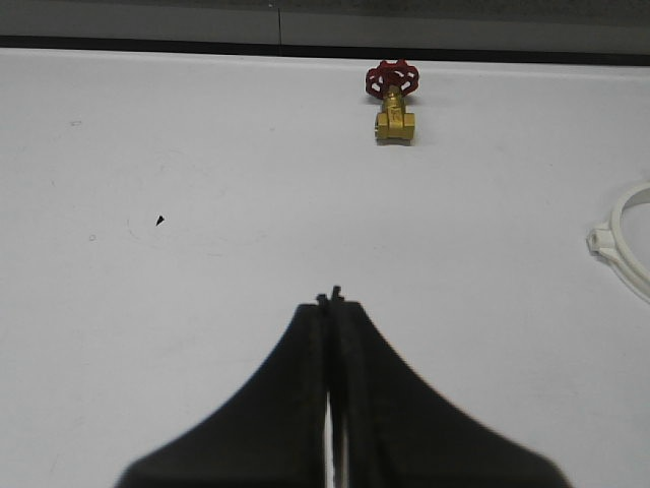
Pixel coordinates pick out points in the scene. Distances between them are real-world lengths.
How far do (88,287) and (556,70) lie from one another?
0.51 metres

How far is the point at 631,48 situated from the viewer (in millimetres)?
549

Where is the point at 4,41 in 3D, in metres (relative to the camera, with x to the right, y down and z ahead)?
(-0.356, -0.200, 0.555)

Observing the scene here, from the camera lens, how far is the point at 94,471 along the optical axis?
290 mm

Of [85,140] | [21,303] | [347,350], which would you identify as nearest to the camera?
[347,350]

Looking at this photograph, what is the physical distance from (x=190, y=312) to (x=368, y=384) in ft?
0.97

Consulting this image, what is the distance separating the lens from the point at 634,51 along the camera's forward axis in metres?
0.55

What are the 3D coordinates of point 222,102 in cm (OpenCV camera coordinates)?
(-10.3, -12.0, 50.2)

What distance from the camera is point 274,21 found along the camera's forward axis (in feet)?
1.75

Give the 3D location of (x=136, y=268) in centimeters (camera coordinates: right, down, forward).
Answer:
(-14.3, 3.6, 37.7)

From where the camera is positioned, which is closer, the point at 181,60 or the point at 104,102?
the point at 104,102

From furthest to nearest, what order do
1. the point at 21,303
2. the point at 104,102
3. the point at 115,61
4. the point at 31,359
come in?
the point at 115,61 → the point at 104,102 → the point at 21,303 → the point at 31,359

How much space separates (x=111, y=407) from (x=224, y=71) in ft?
1.16

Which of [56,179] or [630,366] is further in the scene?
[56,179]

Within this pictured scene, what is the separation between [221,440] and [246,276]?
31.3cm

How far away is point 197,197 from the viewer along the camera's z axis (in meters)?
0.42

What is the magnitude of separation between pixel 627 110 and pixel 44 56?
61.1 cm

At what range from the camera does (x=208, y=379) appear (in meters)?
0.33

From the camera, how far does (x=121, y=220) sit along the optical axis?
40.5cm

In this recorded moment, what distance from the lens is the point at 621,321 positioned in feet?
1.17

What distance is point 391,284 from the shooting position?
37.4 cm

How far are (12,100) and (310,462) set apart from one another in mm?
551
